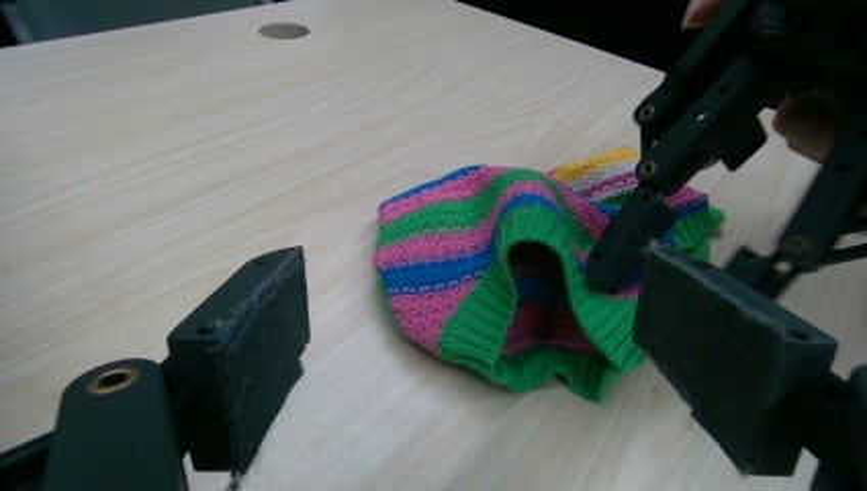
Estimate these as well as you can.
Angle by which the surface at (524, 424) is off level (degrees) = 0
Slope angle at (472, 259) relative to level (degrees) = 20
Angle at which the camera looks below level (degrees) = 44
